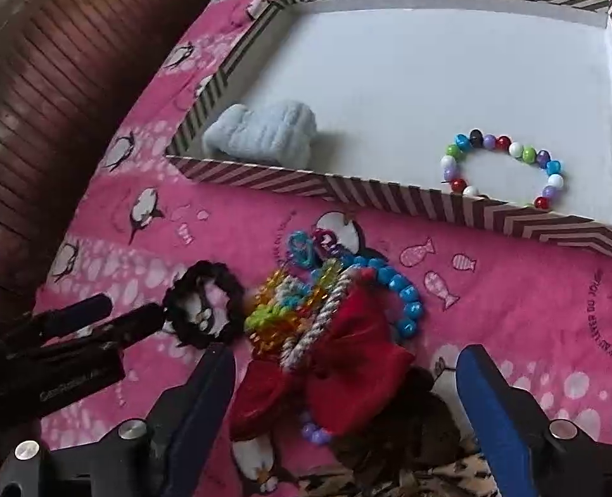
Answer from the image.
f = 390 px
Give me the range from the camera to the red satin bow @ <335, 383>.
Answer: approx. 6.3 inches
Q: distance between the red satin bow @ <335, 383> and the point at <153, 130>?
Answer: approx. 13.1 inches
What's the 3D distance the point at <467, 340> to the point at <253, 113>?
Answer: approx. 8.2 inches
